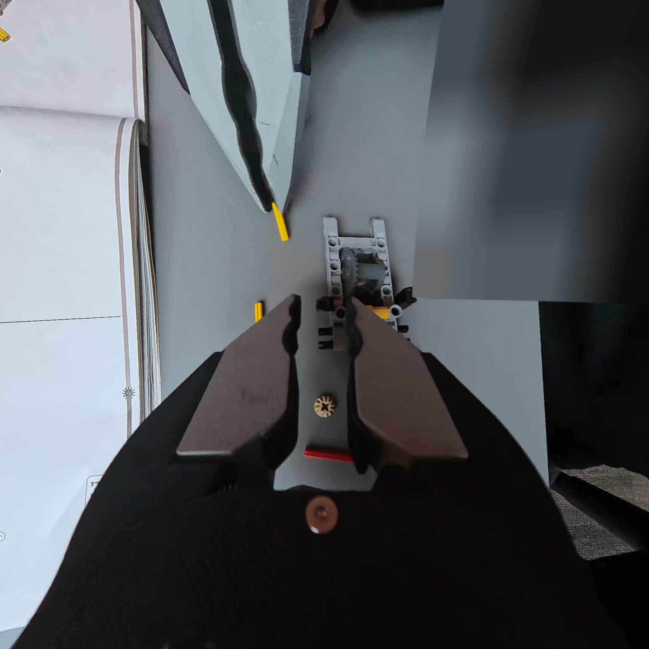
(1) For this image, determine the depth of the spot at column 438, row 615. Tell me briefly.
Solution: 39mm from the camera.
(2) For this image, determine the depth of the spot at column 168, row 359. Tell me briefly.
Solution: 159mm from the camera.
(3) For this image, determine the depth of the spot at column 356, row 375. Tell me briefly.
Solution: 86mm from the camera.
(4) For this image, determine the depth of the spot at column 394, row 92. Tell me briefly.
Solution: 201mm from the camera.
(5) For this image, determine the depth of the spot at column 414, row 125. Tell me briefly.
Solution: 201mm from the camera.
